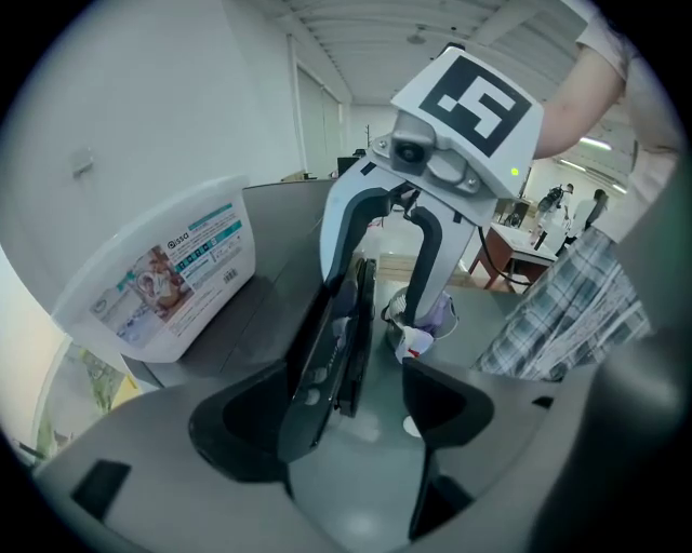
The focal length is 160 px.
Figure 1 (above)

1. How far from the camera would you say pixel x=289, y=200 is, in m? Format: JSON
{"estimate_m": 0.343}
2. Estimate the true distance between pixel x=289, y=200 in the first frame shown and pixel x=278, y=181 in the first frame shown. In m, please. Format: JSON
{"estimate_m": 1.398}
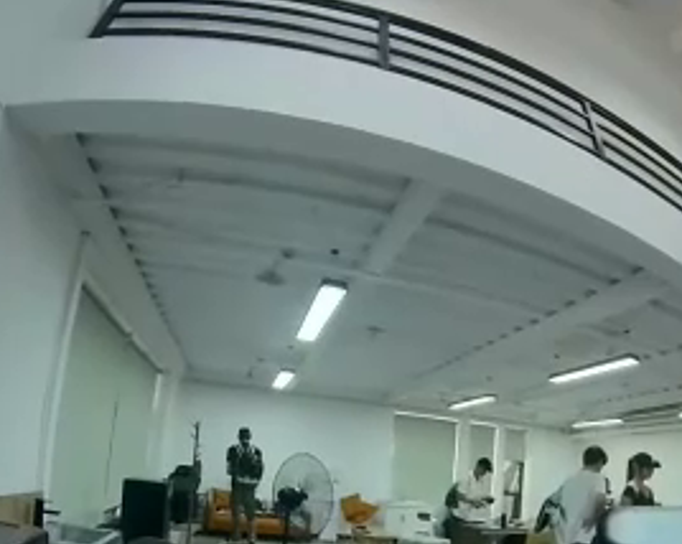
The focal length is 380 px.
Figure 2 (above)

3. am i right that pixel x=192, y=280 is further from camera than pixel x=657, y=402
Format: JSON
{"estimate": false}
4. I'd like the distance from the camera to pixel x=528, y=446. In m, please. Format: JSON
{"estimate_m": 4.989}
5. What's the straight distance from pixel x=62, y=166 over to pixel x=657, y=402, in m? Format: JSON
{"estimate_m": 7.165}
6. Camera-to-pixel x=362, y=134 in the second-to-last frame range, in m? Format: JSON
{"estimate_m": 3.718}
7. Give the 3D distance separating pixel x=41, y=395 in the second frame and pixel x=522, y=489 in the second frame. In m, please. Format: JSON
{"estimate_m": 5.742}
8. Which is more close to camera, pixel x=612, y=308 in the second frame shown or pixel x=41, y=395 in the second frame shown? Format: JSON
{"estimate": "pixel x=41, y=395 in the second frame shown"}
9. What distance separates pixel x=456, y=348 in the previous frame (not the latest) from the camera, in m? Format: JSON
{"estimate_m": 0.889}
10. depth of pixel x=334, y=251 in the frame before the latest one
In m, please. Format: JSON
{"estimate_m": 0.142}
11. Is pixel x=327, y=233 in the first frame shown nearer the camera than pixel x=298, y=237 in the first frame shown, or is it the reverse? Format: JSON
{"estimate": "pixel x=327, y=233 in the first frame shown"}
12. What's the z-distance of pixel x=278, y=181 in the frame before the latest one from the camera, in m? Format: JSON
{"estimate_m": 1.386}
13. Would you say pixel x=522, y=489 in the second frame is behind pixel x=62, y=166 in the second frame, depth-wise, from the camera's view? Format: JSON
{"estimate": true}
